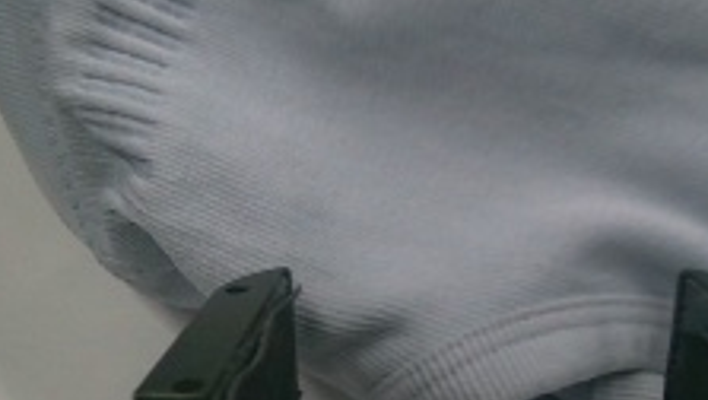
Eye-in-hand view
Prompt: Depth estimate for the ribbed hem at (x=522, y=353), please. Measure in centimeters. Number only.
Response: 10

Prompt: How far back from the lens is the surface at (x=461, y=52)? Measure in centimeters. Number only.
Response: 14

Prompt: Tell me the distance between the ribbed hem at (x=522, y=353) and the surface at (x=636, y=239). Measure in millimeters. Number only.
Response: 26

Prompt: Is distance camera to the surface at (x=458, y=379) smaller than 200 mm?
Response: Yes

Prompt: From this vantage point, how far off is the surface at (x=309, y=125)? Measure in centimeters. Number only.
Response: 15

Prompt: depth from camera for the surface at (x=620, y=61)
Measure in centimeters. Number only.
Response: 14

